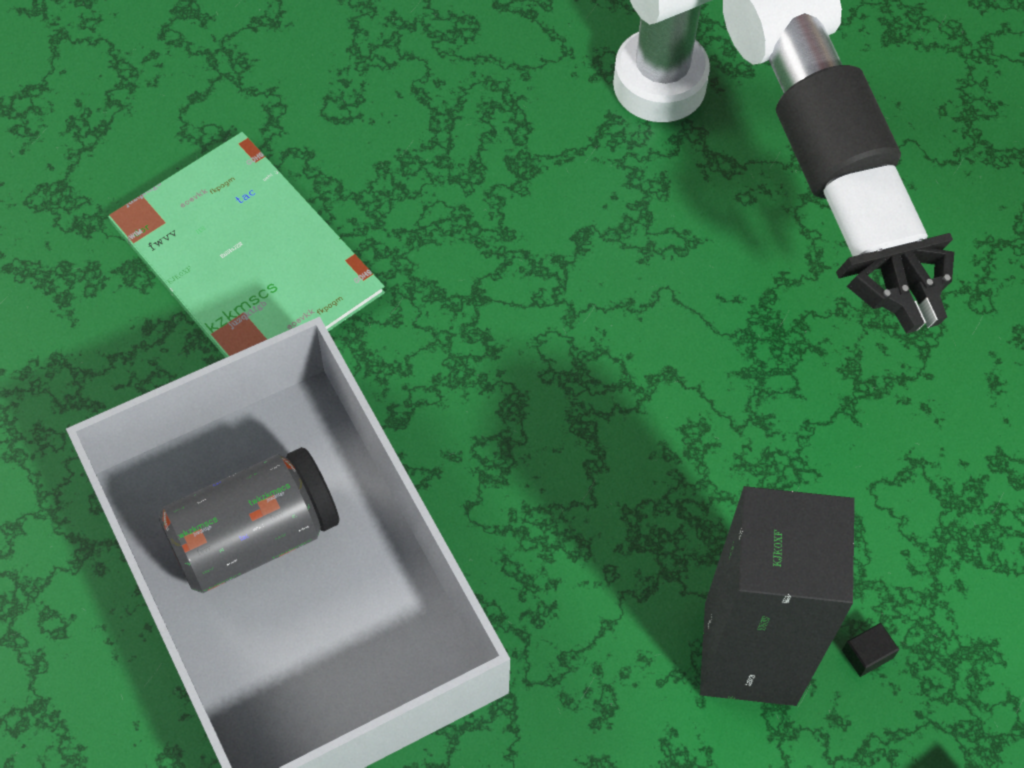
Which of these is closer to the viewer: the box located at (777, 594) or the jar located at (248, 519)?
The box, it seems.
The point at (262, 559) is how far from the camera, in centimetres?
Roughly 121 cm.
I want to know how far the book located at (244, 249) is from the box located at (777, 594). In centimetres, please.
The distance is about 56 cm.
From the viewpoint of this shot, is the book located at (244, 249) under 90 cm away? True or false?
False
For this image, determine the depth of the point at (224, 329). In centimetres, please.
Its depth is about 133 cm.
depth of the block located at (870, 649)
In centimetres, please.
120 cm.
